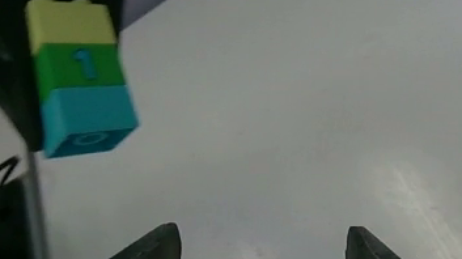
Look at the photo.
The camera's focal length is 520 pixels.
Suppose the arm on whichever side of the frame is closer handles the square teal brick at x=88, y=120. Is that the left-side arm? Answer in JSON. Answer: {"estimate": "yes"}
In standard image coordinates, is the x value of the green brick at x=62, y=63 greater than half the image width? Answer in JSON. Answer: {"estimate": "no"}
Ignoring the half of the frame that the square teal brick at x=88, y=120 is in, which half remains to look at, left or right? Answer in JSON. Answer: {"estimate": "right"}
